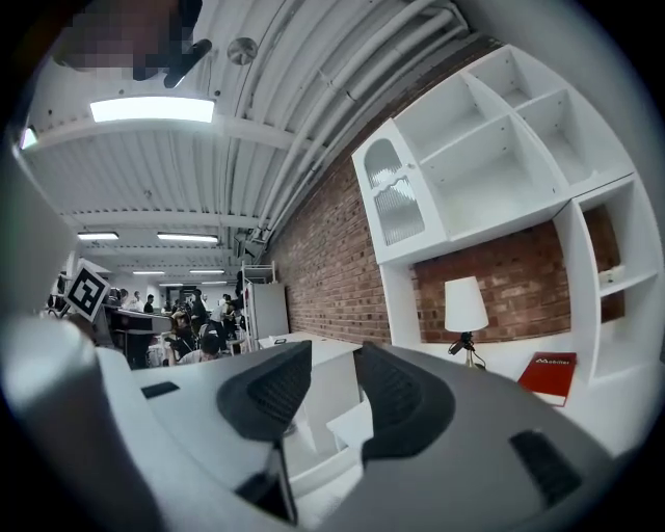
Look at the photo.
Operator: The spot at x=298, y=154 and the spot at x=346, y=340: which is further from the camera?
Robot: The spot at x=298, y=154.
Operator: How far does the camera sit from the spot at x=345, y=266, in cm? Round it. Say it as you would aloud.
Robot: One hundred thirty-eight centimetres.
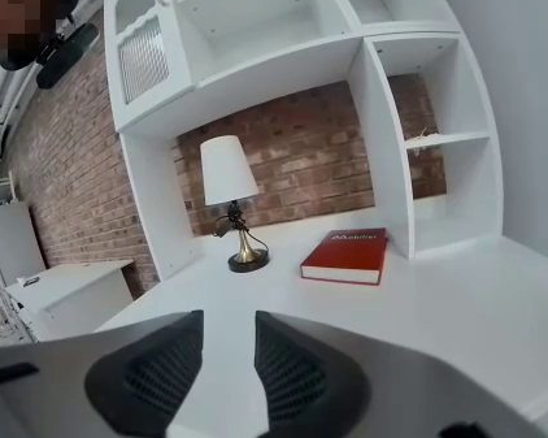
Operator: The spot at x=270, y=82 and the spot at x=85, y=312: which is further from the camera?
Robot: The spot at x=85, y=312.
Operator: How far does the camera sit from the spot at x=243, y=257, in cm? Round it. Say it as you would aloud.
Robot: Fifty-eight centimetres.
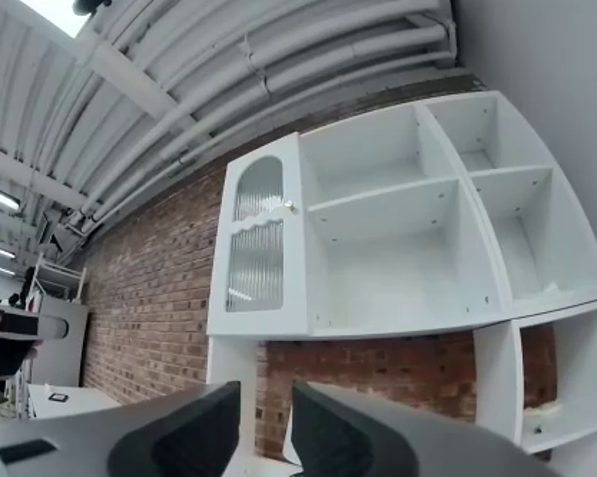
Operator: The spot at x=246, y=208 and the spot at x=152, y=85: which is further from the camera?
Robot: The spot at x=152, y=85.
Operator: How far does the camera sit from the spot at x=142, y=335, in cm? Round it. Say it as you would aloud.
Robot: One hundred twelve centimetres.
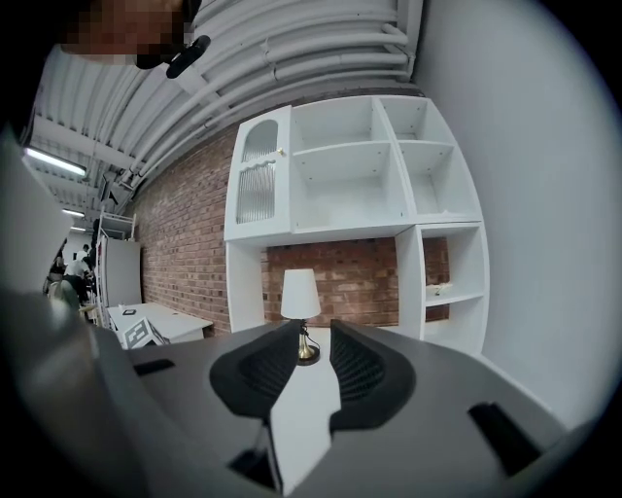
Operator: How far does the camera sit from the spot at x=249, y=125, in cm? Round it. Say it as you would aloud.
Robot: Sixty-two centimetres.
